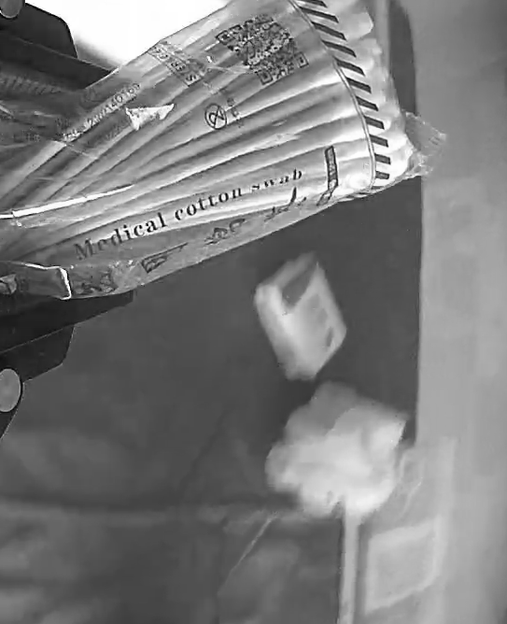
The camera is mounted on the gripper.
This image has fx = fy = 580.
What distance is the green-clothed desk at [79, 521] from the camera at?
30.1 cm.
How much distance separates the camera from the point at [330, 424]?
38.9 cm.
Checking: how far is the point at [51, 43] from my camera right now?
9.0 cm.
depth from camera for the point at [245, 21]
11.4 cm.
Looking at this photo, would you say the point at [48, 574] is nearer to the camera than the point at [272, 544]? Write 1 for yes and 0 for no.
1
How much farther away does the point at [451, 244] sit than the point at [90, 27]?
155.5 cm.
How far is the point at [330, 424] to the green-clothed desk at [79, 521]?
17.8 cm.
